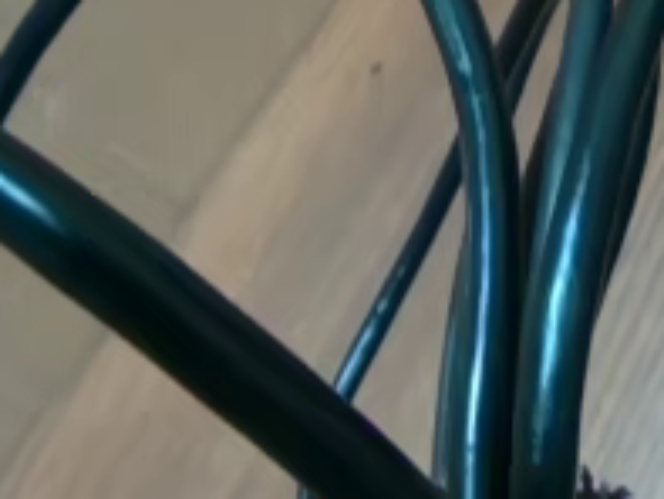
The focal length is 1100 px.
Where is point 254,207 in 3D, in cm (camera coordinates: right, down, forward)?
(-4.3, -2.6, 67.0)

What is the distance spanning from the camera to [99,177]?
0.66 metres

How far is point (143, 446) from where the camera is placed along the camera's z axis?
2.062 ft

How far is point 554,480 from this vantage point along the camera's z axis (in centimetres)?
8.9

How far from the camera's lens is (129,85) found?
65.7 cm

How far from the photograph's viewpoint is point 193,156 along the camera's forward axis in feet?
2.28

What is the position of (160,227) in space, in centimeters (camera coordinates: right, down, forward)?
(-10.1, -1.5, 69.9)

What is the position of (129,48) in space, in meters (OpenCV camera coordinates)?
(-0.113, -0.116, 0.650)

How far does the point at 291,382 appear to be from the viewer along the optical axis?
0.07 m

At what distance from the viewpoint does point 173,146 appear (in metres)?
0.69

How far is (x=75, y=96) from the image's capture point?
0.64 m

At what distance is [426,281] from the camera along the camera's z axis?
1.846 ft
